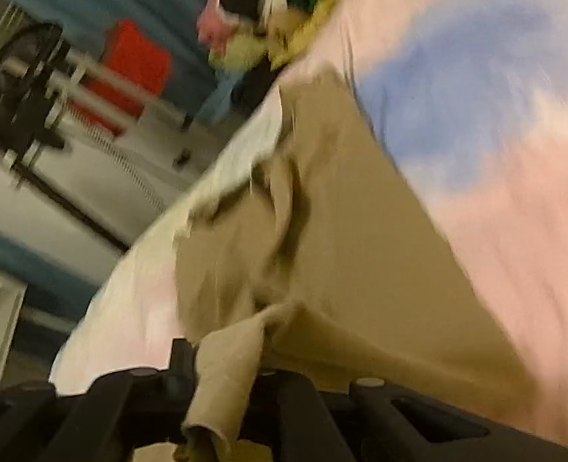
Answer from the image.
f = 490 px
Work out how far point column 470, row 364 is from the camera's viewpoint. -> approx. 25.0 centimetres
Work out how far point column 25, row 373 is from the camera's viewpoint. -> approx. 191.1 centimetres
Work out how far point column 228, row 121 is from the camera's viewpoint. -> approx. 146.0 centimetres
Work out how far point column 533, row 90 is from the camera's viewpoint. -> approx. 34.0 centimetres
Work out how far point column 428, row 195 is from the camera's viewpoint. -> approx. 37.8 centimetres
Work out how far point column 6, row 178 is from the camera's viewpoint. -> approx. 175.9 centimetres
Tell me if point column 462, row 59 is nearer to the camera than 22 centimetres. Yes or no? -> no
